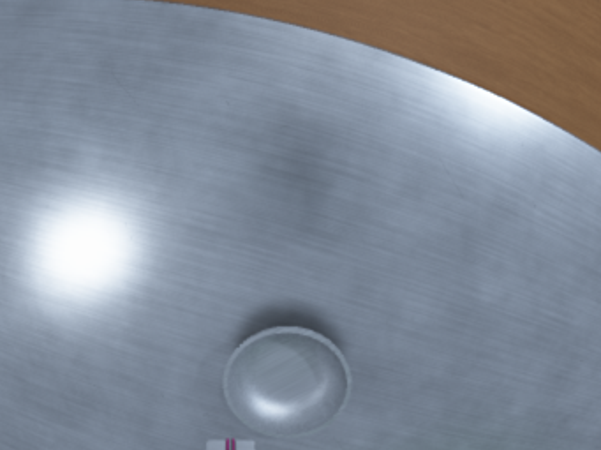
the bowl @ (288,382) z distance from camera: 11in
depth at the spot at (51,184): 10in
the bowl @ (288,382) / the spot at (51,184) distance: 8in
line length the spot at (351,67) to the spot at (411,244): 4in
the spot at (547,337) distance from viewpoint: 11in
